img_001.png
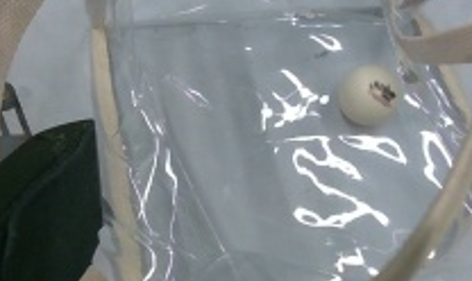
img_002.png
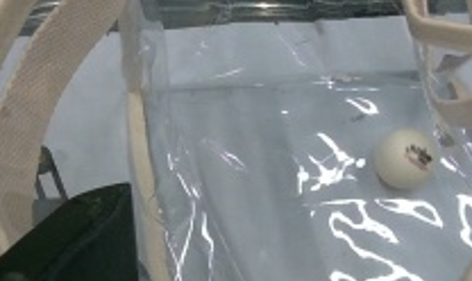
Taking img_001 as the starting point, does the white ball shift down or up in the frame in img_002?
down

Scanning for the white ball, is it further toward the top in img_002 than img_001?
no

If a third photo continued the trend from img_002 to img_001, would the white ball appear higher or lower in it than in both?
higher

